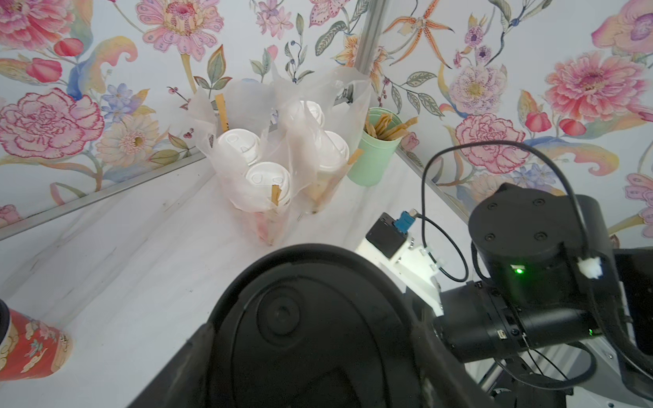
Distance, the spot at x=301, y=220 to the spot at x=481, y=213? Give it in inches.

17.5 inches

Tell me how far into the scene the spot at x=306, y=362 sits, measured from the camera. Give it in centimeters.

8.9 centimeters

